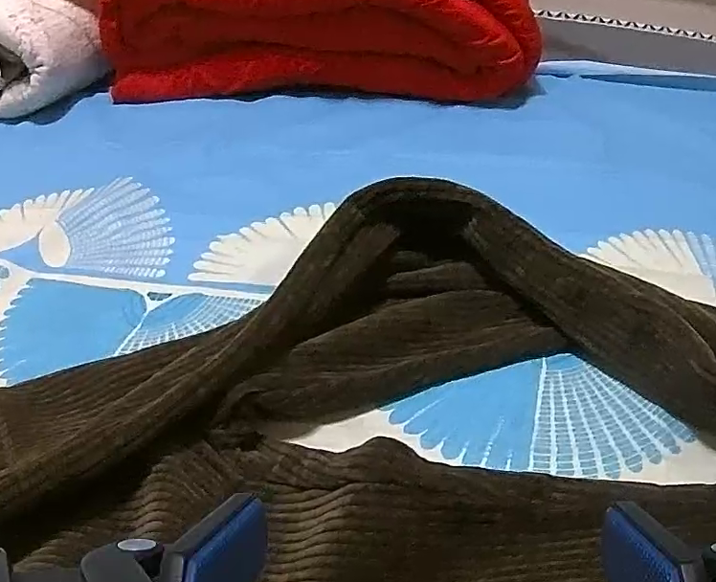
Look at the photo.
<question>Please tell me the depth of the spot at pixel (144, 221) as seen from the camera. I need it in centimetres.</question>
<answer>67.5 centimetres</answer>
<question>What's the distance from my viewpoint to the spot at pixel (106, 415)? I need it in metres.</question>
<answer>0.384 metres</answer>
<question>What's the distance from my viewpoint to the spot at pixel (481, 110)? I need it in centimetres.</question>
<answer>88.9 centimetres</answer>
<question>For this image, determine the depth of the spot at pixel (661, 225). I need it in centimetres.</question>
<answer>65.0 centimetres</answer>
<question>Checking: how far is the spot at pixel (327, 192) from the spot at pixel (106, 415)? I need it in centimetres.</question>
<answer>38.6 centimetres</answer>
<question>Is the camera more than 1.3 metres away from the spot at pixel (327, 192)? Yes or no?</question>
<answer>no</answer>
